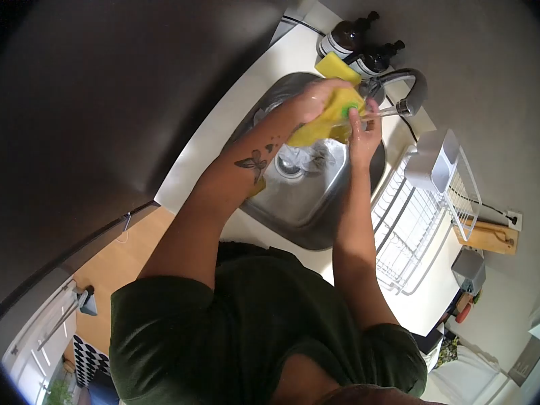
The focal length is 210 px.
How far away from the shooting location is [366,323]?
248 millimetres

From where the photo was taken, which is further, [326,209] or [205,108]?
[326,209]

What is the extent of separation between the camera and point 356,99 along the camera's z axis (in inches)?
12.21

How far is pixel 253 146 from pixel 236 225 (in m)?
0.205

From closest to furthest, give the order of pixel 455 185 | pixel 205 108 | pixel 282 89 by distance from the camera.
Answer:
1. pixel 205 108
2. pixel 282 89
3. pixel 455 185

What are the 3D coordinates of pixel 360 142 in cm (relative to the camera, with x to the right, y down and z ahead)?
(16.3, -11.1, 34.2)

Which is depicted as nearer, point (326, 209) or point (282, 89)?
point (282, 89)

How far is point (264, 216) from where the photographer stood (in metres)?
0.633

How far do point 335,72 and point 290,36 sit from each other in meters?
0.156

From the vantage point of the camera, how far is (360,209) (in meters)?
0.365

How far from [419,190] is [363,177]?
0.350m

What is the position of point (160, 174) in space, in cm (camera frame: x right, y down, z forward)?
(-23.3, -6.1, 39.6)

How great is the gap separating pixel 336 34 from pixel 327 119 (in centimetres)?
20.9

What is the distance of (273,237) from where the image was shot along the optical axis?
478 millimetres

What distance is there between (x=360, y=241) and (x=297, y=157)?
36.7cm

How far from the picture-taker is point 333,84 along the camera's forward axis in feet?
0.963

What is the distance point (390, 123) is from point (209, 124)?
0.486 m

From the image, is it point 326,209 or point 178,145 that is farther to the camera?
point 326,209

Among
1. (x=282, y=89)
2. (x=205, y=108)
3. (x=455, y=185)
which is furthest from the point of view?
(x=455, y=185)

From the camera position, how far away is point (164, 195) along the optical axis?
414 millimetres

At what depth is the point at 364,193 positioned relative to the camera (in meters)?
0.367

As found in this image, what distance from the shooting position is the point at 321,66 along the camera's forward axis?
396mm

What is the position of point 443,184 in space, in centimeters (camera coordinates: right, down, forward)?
(37.4, -4.3, 33.2)
